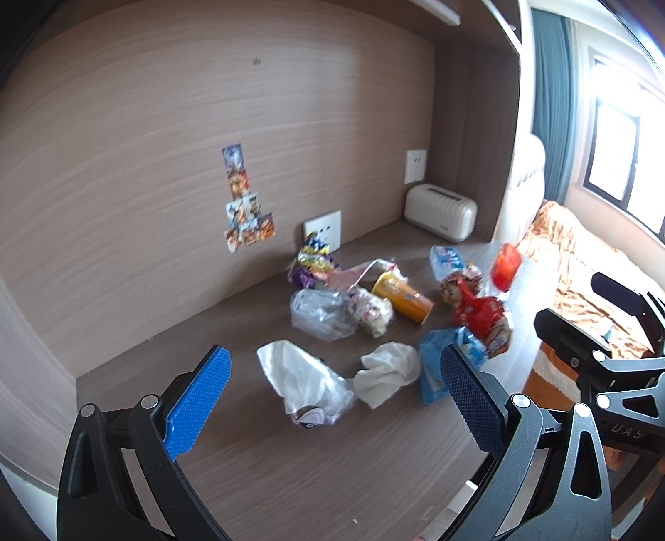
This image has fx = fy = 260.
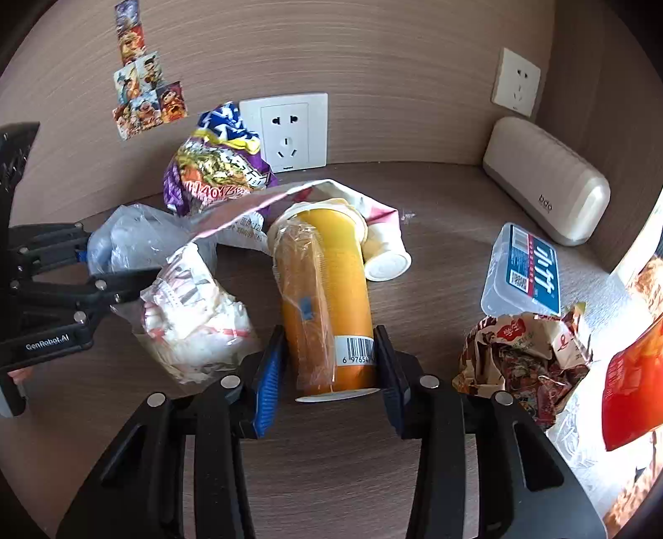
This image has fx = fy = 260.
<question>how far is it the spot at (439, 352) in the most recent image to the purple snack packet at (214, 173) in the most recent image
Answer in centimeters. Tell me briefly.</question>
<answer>Just about 19.2 cm.</answer>
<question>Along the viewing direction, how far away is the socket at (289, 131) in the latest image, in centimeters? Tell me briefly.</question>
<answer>Maybe 22.3 cm.</answer>
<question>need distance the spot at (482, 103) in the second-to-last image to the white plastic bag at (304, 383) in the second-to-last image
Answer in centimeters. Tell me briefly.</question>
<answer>Somewhere around 64.9 cm.</answer>
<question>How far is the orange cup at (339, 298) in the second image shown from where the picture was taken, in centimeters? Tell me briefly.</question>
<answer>Roughly 10.2 cm from the viewpoint.</answer>
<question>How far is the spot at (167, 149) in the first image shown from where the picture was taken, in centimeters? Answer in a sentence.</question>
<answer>The camera is 23.6 cm from the spot at (167, 149) in the first image shown.</answer>
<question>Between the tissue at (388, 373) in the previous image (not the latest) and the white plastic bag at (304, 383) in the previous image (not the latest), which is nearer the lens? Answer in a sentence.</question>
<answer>That would be the white plastic bag.</answer>
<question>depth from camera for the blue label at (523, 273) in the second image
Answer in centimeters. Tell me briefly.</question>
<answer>Depth: 13.1 cm.</answer>
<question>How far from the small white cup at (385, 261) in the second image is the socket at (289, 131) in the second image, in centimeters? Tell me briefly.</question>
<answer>Around 16.6 cm.</answer>
